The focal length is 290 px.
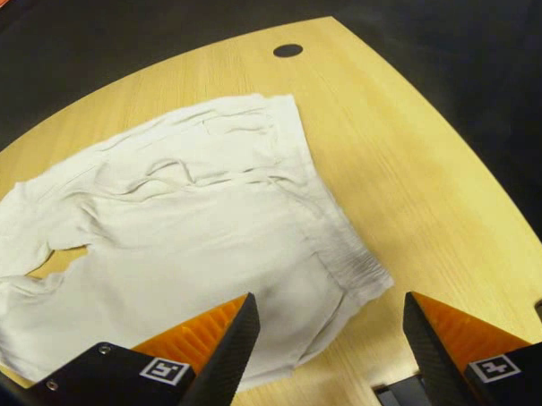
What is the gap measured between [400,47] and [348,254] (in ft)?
2.003

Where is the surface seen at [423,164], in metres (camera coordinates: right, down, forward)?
(0.168, -0.046, 0.283)

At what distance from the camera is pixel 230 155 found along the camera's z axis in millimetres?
311

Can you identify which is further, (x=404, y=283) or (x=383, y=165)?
(x=383, y=165)

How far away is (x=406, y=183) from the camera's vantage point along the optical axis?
10.84 inches

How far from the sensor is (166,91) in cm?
44.2

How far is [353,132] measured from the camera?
322mm

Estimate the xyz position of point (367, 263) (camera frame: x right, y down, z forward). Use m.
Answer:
(0.077, 0.057, 0.220)

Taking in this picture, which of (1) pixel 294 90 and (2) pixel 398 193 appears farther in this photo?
(1) pixel 294 90

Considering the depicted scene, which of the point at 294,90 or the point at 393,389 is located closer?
the point at 393,389

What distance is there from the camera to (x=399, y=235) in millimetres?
250

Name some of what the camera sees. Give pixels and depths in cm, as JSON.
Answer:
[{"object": "waist", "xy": [334, 233], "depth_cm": 24.7}]

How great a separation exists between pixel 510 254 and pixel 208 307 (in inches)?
11.67

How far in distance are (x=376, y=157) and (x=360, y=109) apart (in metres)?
0.092

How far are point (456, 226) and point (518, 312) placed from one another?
126mm

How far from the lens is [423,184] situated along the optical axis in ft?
0.889

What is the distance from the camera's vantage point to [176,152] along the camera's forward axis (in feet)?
1.086

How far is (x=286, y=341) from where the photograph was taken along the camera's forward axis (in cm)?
20.7
